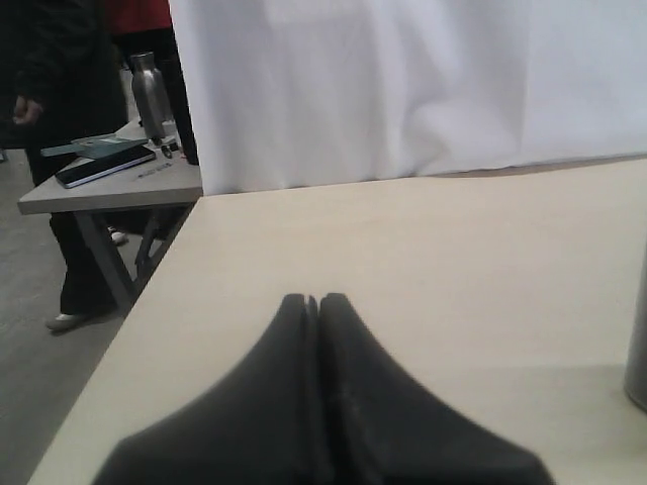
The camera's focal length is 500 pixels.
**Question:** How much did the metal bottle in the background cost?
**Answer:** Can't tell from the photo.

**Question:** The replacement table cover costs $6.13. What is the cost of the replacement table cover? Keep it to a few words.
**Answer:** $6.13

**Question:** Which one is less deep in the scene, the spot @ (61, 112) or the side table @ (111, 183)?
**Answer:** the side table

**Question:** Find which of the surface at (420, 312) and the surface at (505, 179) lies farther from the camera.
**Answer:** the surface at (505, 179)

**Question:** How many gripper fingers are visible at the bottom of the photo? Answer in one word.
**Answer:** Two

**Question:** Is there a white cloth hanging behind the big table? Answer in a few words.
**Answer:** Yes, there is.

